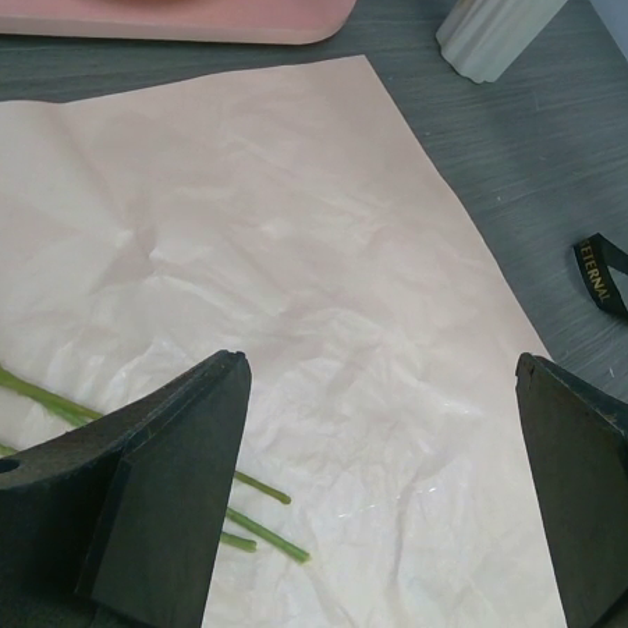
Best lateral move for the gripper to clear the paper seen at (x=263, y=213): right.
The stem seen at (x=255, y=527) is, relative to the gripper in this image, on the left.
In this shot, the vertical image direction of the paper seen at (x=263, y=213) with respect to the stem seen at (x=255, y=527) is up.
